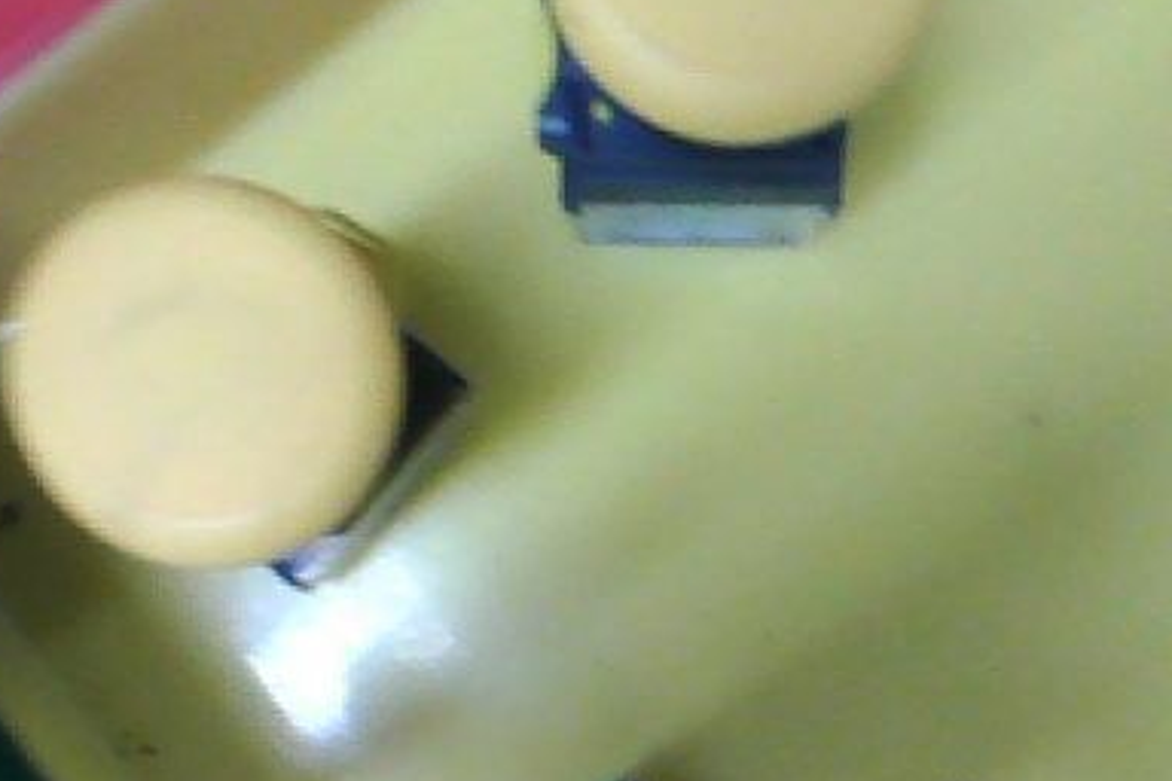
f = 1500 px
Q: Using the yellow button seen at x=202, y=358 as the baseline, is the yellow tray seen at x=1045, y=489 farther from the camera or closer to it?
A: farther
Q: left or right: which way does the yellow button go to reach the yellow tray seen at x=1045, y=489?
A: right
Q: Is the yellow button down or up from the yellow tray seen at x=1045, y=489 as it appears in the image?
A: up
Q: So the gripper opens to 6.4 centimeters. Is the yellow button too wide for it?
A: Nope
